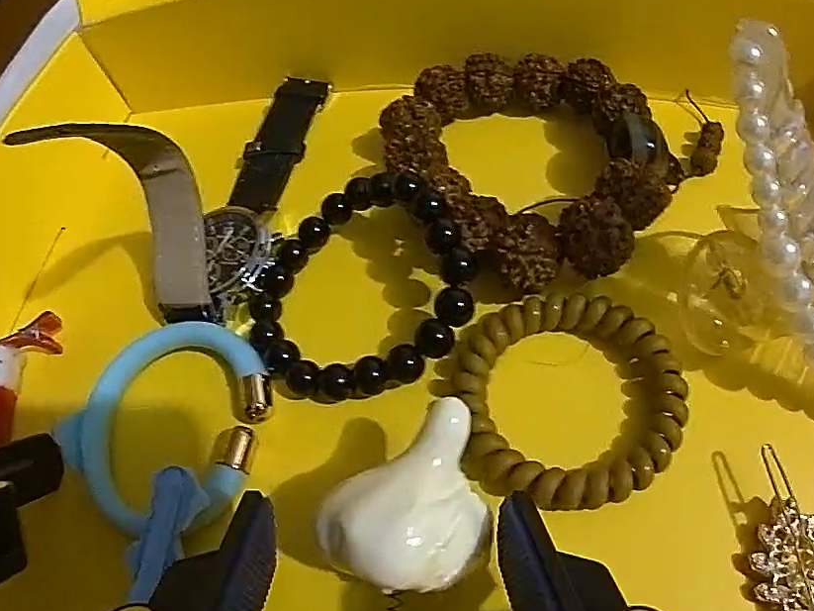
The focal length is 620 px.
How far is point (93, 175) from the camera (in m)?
0.243
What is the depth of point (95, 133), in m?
0.133
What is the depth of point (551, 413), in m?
0.143
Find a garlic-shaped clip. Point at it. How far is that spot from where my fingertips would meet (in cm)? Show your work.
Where the fingertips would meet: at (388, 525), depth ≈ 12.9 cm
Garlic-shaped clip: at (407, 525), depth ≈ 10.9 cm
Forward = object depth − fingertip depth = 10.9 − 12.9 = -2.0 cm
Right of the fingertips ≈ 0.3 cm
Down from the fingertips ≈ -0.6 cm
Straight-line distance = √(forward² + right² + down²) = √((-2.0)² + 0.3² + (-0.6)²) = 2.1 cm
